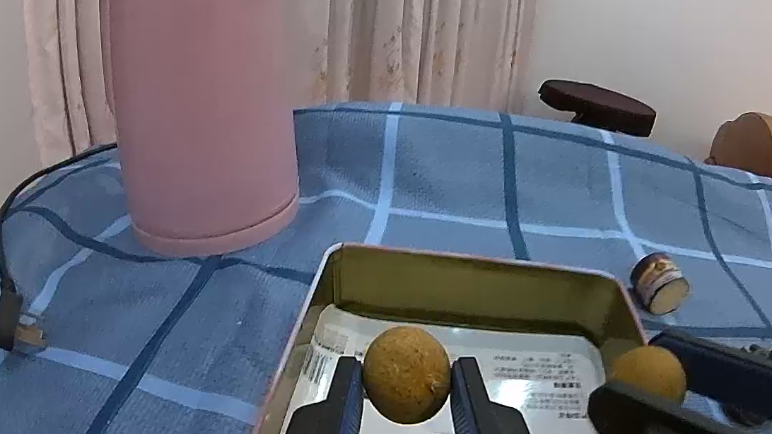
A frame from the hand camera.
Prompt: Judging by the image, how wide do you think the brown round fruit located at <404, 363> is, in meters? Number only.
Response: 0.023

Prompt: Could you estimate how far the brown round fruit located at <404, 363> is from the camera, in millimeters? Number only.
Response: 112

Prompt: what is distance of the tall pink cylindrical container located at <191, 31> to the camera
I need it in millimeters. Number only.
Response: 200

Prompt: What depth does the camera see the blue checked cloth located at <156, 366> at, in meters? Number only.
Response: 0.188

